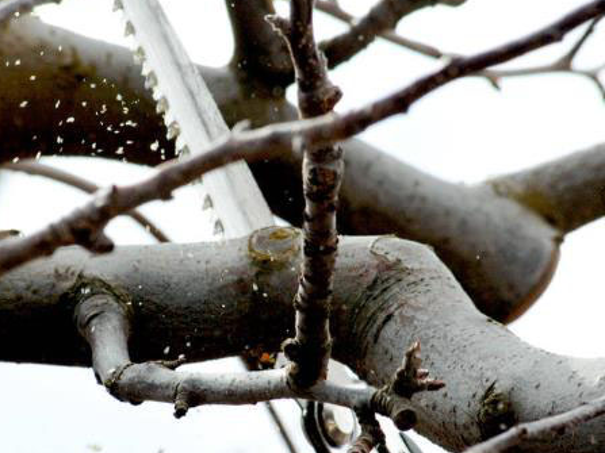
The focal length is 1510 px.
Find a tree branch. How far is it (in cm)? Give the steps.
Pixel: (196, 384)
Endpoints: (80, 333), (413, 422)
Apparent size = √((413 - 80)² + (422 - 333)²) = 345 px
True size ≈ 18.0 cm
Depth = focal length × true size / apparent size = 1510 × 18.0 / 345 = 78.8 cm
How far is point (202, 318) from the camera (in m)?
0.922
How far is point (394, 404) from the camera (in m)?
0.726
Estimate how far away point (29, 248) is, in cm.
61.4
